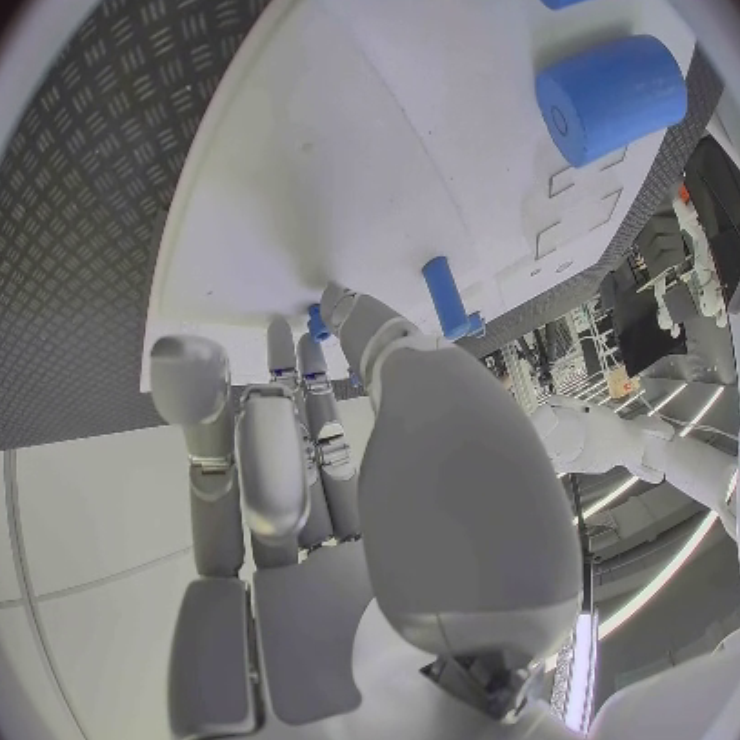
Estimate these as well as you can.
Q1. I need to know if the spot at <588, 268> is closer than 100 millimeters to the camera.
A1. Nope.

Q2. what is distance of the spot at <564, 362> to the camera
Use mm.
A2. Close to 1946 millimeters.

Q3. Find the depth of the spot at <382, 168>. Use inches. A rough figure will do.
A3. Maybe 3 inches.

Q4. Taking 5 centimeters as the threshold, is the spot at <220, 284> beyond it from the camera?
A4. Yep.

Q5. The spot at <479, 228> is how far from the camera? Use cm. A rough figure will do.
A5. Approximately 14 centimeters.

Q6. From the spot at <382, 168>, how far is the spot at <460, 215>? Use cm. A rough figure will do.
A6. About 6 centimeters, straight-line.

